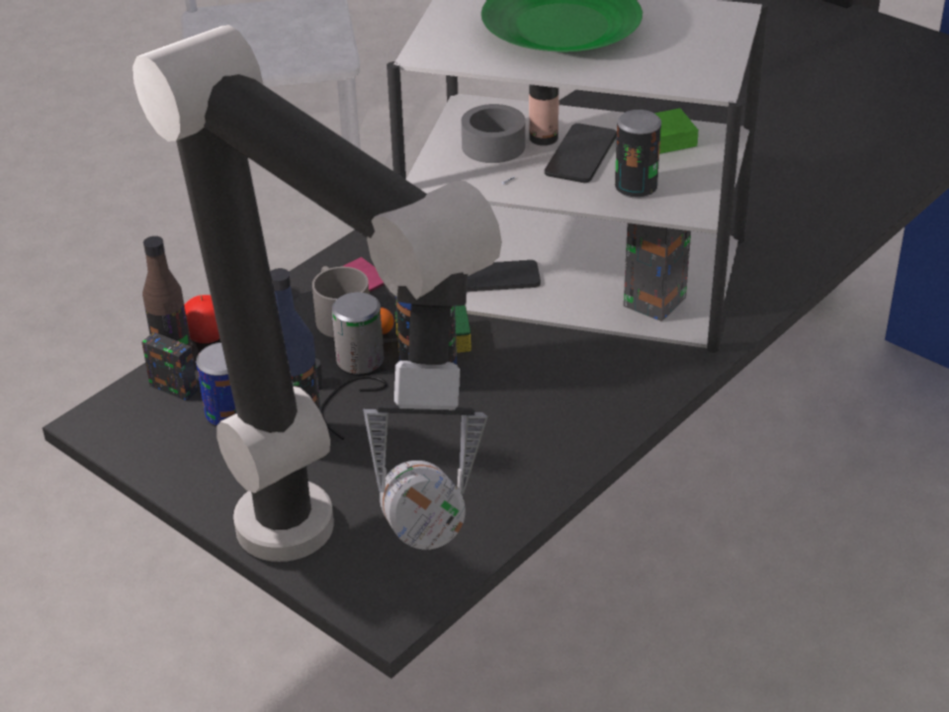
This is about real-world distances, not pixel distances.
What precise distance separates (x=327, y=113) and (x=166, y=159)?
50.0 cm

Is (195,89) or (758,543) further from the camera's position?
(758,543)

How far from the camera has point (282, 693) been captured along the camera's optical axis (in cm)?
307.8

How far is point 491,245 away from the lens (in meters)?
1.81

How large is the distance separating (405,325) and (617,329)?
0.37 metres

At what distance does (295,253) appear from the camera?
13.781ft

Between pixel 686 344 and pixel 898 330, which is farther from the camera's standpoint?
pixel 898 330

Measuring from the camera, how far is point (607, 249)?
275.6cm

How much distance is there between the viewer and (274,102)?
183.8cm

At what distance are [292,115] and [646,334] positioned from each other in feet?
3.00

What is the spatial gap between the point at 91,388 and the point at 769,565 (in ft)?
5.30

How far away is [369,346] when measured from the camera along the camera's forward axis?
2.49 m

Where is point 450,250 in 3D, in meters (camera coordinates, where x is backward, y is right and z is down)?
(-1.779, -0.027, -0.116)

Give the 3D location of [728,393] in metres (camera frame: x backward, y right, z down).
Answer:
(-3.733, 0.585, 0.085)

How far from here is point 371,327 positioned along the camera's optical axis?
8.101 feet

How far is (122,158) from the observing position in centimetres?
457.9

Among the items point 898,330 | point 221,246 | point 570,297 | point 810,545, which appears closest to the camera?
point 221,246
